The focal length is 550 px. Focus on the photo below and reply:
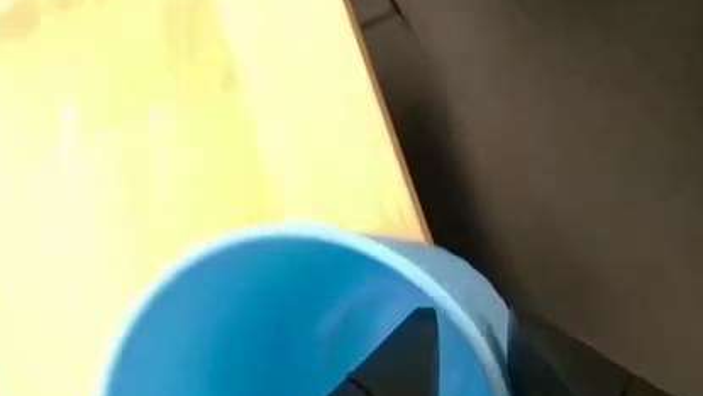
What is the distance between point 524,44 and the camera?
12.71 inches

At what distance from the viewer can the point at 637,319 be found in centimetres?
28.8

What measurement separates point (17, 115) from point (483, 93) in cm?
23.4

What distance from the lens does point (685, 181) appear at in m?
0.285

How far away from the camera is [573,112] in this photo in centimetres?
31.0

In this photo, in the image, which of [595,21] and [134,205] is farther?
[595,21]

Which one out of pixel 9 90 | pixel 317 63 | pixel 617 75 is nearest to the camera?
pixel 317 63

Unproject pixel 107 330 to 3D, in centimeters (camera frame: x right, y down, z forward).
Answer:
(-9.5, 5.3, 22.6)

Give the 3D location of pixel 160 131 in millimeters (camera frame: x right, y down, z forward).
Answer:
(-72, -25, 225)

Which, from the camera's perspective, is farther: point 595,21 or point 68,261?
point 595,21

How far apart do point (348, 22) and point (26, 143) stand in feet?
0.478

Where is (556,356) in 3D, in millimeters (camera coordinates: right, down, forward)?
(30, 23, 77)

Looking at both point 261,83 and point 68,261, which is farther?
point 68,261

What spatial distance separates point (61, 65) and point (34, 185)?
0.166 feet

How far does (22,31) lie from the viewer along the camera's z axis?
0.827 feet

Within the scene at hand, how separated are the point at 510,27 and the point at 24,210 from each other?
267 mm

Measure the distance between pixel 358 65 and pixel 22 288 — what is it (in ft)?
0.547

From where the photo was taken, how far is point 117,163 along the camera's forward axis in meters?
0.230

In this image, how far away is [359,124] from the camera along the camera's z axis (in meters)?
0.196

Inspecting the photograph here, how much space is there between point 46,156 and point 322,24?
12.9 cm

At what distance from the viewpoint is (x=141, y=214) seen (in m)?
0.225

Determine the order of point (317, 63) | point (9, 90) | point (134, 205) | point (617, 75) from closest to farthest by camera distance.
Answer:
point (317, 63), point (134, 205), point (9, 90), point (617, 75)

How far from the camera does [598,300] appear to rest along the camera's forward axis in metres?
0.296
